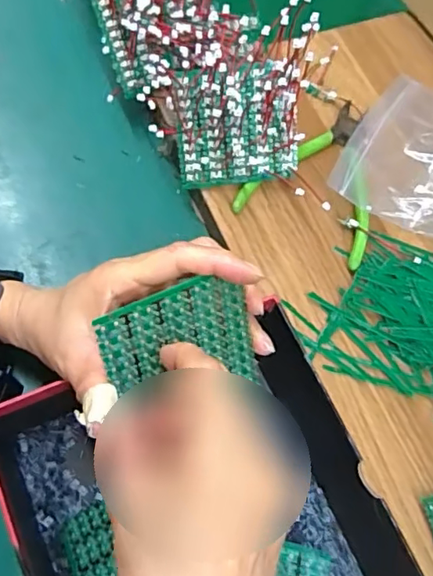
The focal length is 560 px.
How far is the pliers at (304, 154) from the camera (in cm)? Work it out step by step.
Edges: (348, 102), (350, 272)
True size parallel to the image plane ≈ 13.2 cm
Apparent size = √((350 − 348)² + (272 − 102)²) = 170 px
Depth = focal length × true size / apparent size = 560 × 13.2 / 170 = 43.5 cm
